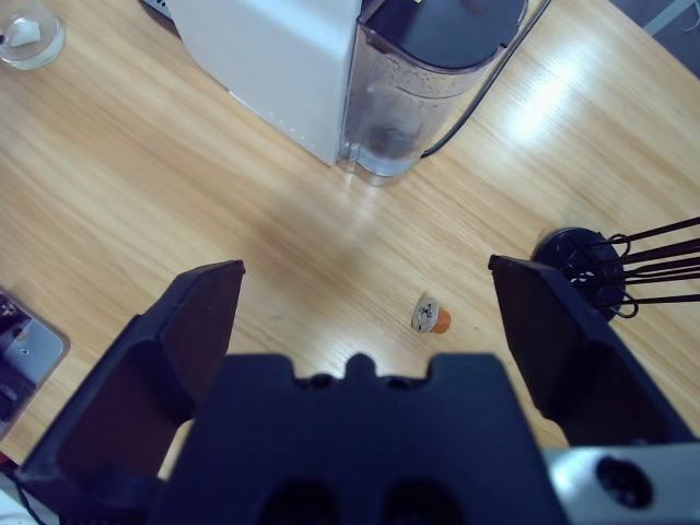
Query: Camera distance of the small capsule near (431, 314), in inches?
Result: 12.7in
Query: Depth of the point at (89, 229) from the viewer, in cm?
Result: 29.1cm
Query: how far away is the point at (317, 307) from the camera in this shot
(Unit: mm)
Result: 312mm
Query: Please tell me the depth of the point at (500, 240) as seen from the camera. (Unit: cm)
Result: 34.8cm
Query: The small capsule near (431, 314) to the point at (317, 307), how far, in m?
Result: 0.112m
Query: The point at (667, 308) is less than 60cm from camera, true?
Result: yes
